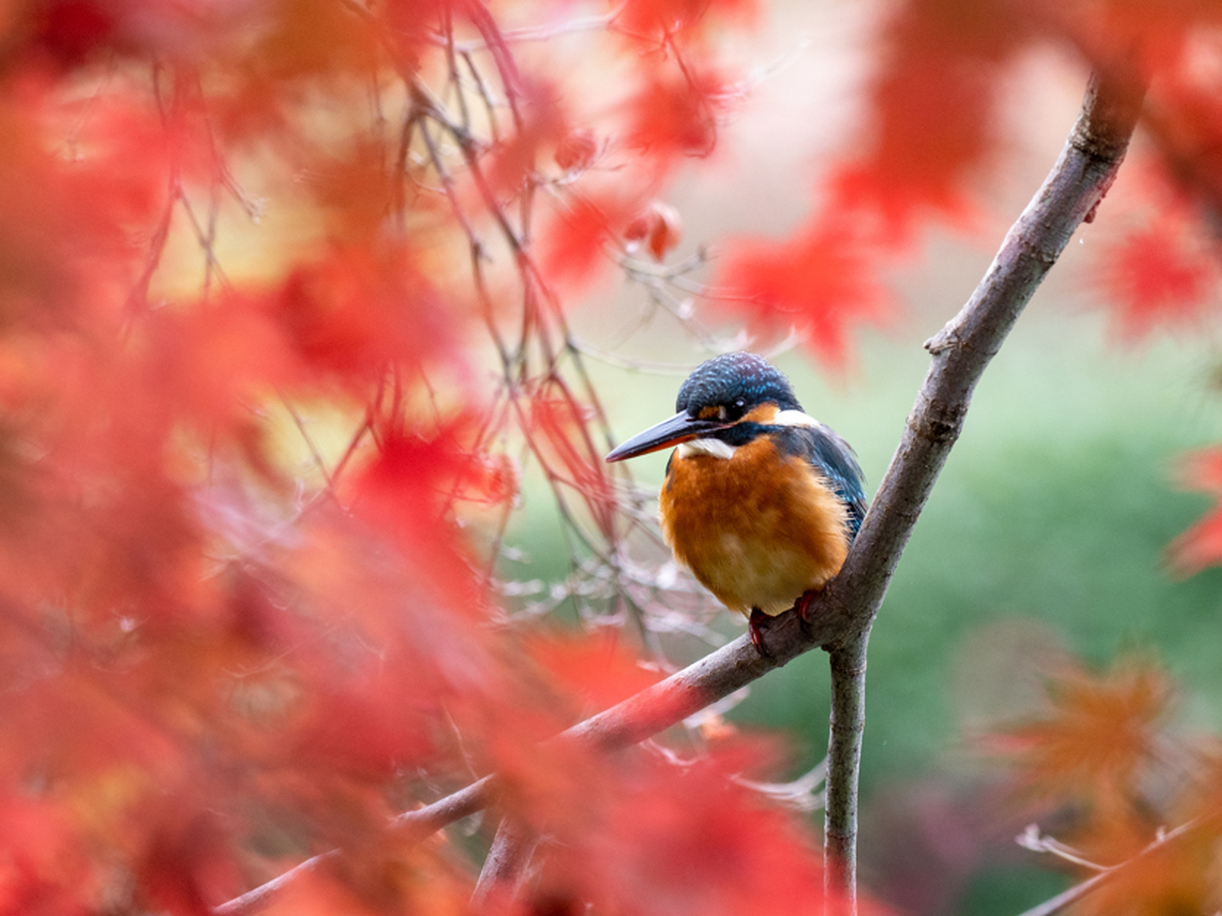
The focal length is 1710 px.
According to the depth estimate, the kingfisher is 70 cm from the camera.
